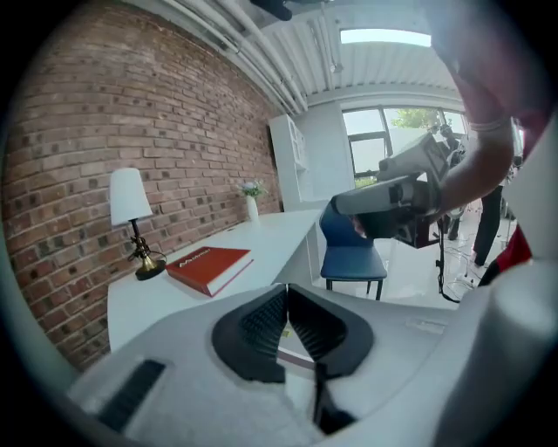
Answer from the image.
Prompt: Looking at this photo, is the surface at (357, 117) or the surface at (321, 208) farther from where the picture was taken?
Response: The surface at (357, 117).

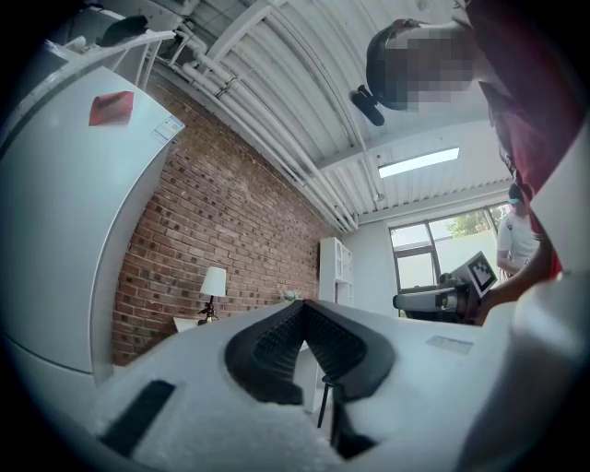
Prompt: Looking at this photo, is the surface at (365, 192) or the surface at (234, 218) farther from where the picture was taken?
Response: The surface at (365, 192).

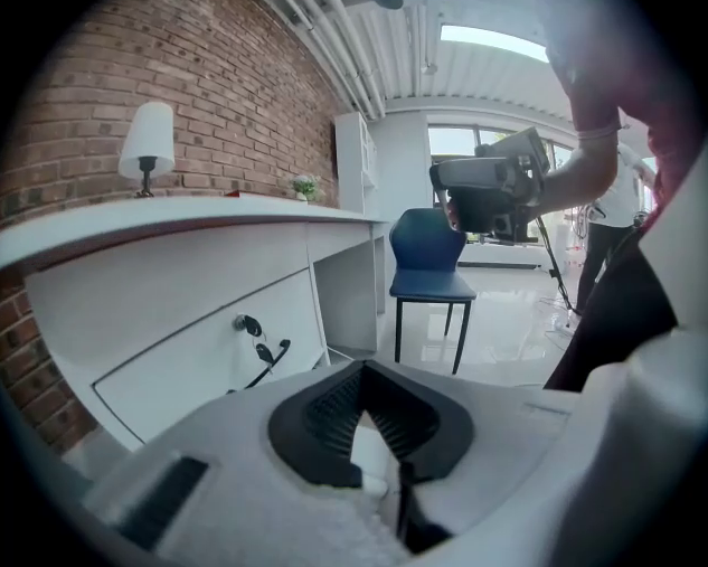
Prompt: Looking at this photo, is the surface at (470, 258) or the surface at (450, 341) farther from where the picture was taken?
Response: The surface at (470, 258).

